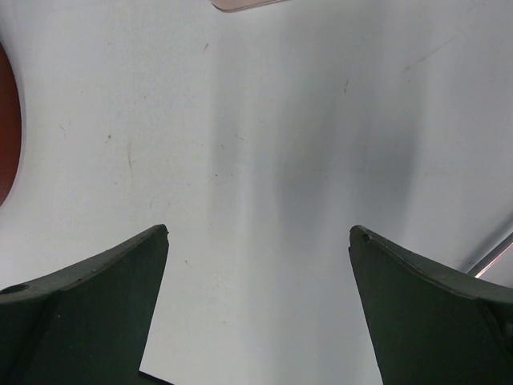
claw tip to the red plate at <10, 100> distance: 35.5 centimeters.
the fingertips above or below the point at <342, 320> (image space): Above.
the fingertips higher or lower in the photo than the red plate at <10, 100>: Lower.
